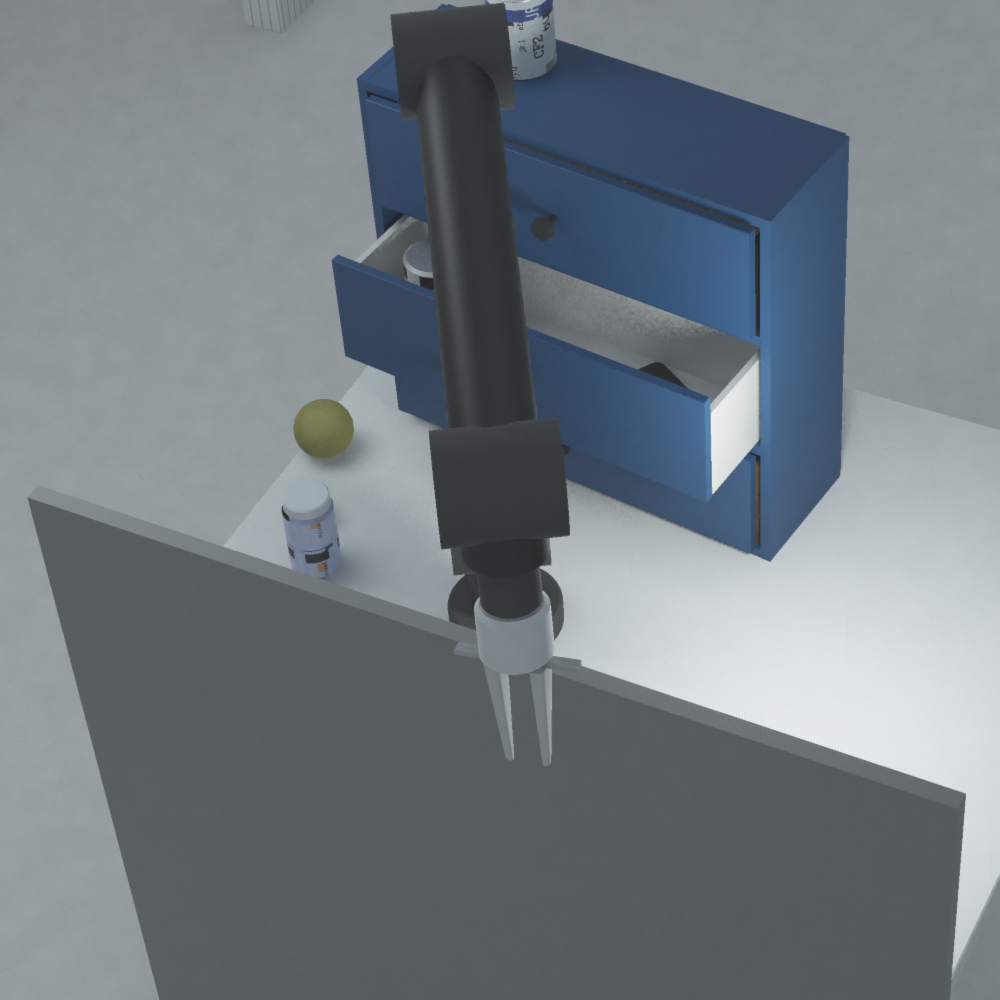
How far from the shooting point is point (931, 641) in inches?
119.05

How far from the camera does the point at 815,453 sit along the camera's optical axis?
123.19 inches

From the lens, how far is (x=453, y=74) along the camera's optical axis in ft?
8.215

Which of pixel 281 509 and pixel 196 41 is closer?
pixel 281 509

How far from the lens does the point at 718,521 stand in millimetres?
3119

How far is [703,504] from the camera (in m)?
3.116

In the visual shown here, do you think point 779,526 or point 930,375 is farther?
point 930,375

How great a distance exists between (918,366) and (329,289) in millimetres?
983

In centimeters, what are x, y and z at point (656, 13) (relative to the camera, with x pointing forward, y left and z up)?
(502.4, -29.0, 90.3)

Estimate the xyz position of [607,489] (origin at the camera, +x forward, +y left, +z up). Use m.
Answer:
(3.202, -0.127, 0.012)

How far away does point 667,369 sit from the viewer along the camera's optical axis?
3.104 m

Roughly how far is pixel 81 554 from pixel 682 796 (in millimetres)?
691

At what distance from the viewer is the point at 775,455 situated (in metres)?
3.026

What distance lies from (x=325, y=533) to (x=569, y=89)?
0.579 meters

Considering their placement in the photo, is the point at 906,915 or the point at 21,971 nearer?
the point at 906,915

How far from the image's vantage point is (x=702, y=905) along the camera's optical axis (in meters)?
2.721

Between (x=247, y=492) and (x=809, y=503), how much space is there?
1247 millimetres
